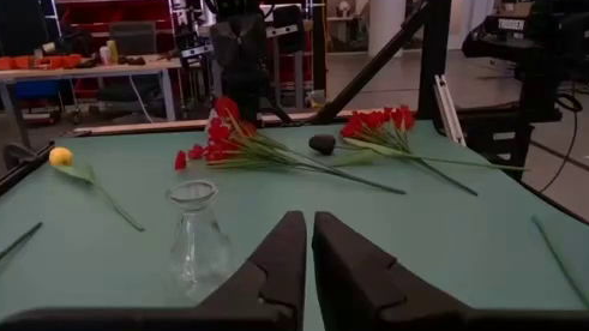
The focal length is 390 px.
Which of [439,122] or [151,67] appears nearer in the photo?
[439,122]

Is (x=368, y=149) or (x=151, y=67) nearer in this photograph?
(x=368, y=149)

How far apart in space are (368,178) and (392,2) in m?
4.94

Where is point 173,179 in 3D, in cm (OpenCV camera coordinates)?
(-18.6, 2.1, 58.9)

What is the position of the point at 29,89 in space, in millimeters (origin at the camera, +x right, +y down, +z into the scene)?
(-2537, -728, 3580)

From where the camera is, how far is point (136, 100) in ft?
11.09

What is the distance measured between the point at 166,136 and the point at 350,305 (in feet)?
2.55

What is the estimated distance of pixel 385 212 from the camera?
48.0cm

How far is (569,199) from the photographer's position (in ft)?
7.86

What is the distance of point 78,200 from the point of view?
1.729 ft

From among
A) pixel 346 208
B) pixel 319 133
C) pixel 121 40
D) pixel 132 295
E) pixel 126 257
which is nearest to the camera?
pixel 132 295

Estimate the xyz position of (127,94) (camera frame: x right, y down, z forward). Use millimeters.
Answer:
(-1485, -634, 3386)

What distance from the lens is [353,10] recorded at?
16.540 ft

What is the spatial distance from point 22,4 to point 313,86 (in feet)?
11.14

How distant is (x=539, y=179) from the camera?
268.5 cm

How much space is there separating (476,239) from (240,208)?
276 millimetres

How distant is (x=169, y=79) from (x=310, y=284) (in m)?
3.11

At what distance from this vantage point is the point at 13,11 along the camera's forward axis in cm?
413.5

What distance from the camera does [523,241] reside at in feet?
1.36

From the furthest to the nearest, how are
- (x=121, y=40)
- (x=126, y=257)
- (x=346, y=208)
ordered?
1. (x=121, y=40)
2. (x=346, y=208)
3. (x=126, y=257)

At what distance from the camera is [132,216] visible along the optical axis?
1.586 ft

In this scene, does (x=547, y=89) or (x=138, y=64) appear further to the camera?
(x=138, y=64)

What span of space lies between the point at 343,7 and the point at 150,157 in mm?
4880
